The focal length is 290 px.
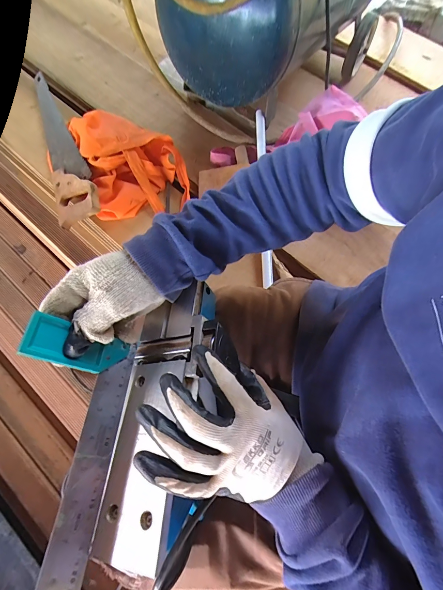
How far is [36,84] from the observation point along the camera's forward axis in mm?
797

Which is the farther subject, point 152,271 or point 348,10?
point 348,10

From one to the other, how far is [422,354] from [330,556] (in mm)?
168

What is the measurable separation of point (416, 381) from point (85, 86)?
3.317 ft

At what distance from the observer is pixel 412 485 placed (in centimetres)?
22.2

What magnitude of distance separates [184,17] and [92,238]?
48.5 centimetres

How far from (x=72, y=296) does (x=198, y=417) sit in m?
0.168

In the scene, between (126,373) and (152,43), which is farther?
(152,43)

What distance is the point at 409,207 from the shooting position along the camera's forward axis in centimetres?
24.5

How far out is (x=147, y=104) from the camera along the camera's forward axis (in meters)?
0.762

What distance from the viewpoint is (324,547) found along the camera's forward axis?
0.748 ft

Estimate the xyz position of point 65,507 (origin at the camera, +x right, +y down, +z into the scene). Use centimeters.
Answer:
(-13.2, 17.9, 24.7)

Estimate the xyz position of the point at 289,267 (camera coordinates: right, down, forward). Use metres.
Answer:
(0.139, -0.056, 0.599)

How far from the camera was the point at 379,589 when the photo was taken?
226 millimetres

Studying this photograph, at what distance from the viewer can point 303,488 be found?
0.816 feet

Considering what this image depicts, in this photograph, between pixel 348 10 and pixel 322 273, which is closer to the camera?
pixel 322 273

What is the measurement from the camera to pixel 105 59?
2.748 feet

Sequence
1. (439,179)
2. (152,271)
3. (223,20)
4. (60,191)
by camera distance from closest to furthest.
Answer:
1. (439,179)
2. (152,271)
3. (223,20)
4. (60,191)

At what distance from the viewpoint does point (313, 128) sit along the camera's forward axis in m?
0.645

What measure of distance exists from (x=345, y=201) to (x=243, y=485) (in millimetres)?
282

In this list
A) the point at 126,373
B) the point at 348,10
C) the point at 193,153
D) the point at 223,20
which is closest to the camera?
the point at 126,373

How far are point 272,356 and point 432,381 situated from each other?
19.9 centimetres

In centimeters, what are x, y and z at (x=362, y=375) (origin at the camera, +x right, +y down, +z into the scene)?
(12.8, 7.4, 26.9)
